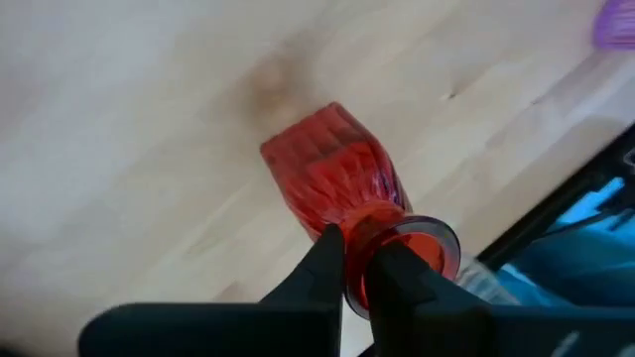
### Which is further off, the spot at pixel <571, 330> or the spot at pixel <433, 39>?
the spot at pixel <433, 39>

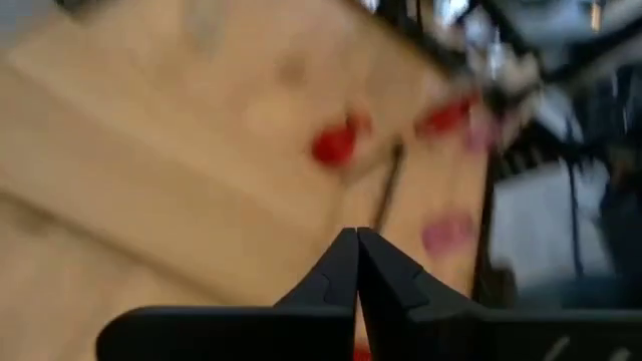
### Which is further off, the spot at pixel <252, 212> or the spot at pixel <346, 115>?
the spot at pixel <346, 115>

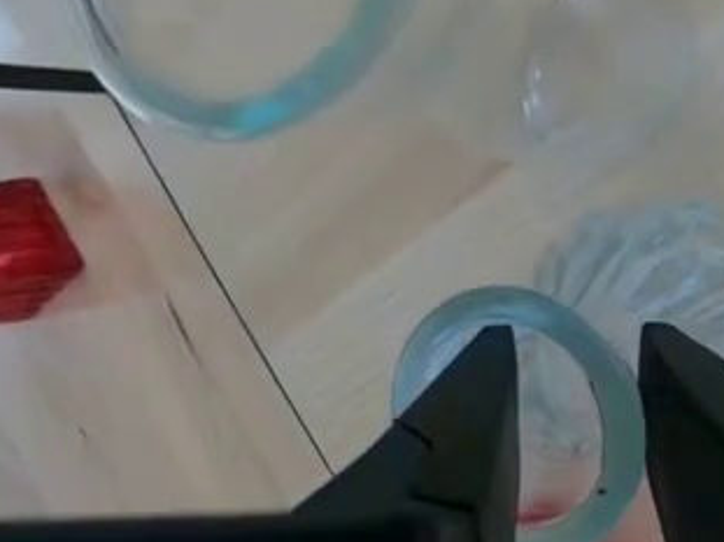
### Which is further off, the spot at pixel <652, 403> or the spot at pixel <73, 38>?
the spot at pixel <73, 38>

